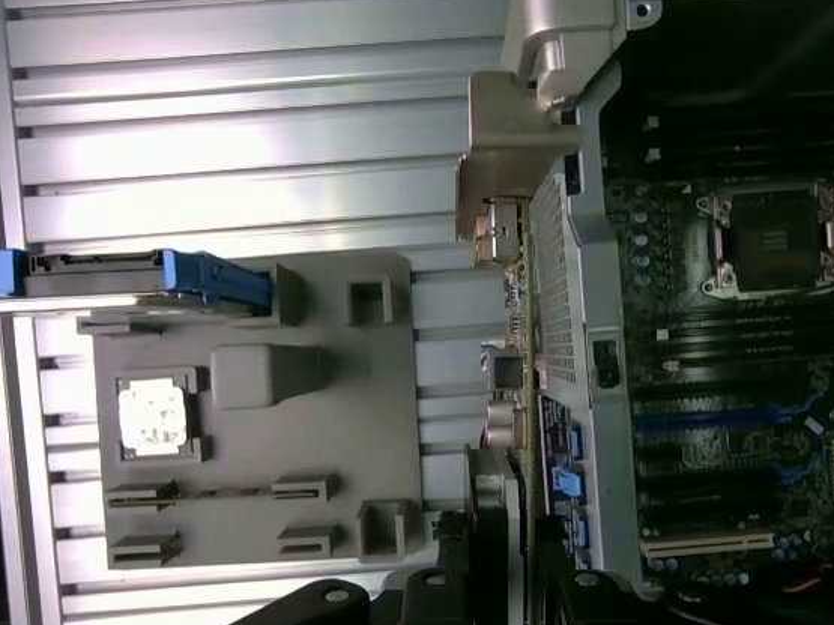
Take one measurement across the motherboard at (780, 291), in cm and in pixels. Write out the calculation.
Actual span ≈ 28.5 cm
Edge pixels: (772, 133), (795, 561)
Apparent span = √((795 − 772)² + (561 − 133)²) = 429 px
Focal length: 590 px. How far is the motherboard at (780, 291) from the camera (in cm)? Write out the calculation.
Depth = focal length × actual span / apparent span = 590 × 28.5 / 429 = 39.2 cm
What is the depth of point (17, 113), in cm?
40.7
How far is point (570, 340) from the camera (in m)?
0.273
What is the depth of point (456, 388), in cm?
41.1
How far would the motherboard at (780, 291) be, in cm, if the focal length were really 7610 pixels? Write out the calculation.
Depth = focal length × actual span / apparent span = 7610 × 28.5 / 429 = 505.6 cm
